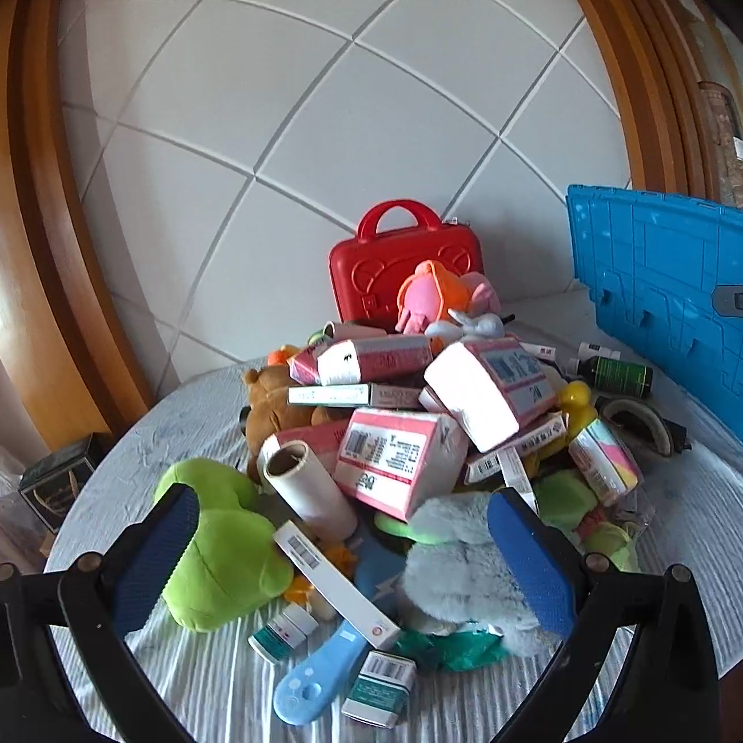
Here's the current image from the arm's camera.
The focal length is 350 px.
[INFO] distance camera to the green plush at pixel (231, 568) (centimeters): 25.2
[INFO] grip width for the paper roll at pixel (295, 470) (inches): 1.7
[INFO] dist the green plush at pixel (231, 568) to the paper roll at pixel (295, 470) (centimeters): 10.1
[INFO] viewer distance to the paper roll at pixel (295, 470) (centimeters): 27.2
